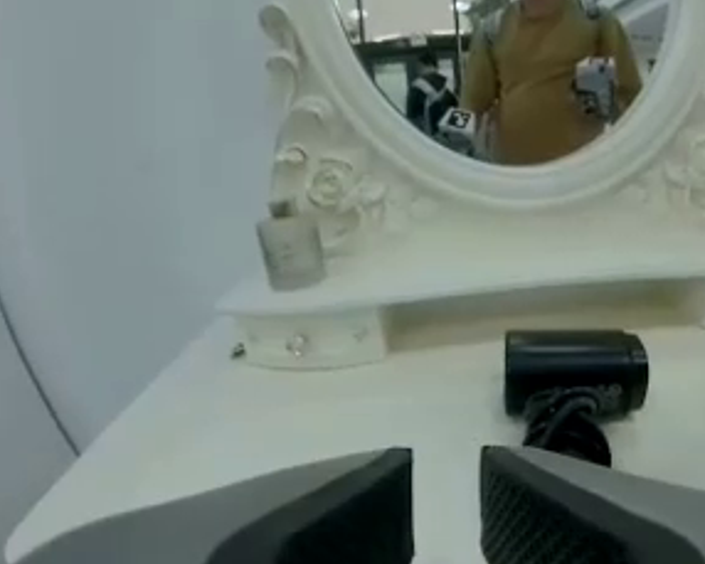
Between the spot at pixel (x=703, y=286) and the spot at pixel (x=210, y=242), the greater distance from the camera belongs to the spot at pixel (x=210, y=242).
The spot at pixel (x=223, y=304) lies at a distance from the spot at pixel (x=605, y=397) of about 40.6 cm.
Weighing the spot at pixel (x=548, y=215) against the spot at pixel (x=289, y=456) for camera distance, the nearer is the spot at pixel (x=289, y=456).
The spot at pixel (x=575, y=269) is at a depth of 34.6 cm.
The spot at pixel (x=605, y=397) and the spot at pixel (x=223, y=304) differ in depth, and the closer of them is the spot at pixel (x=605, y=397).
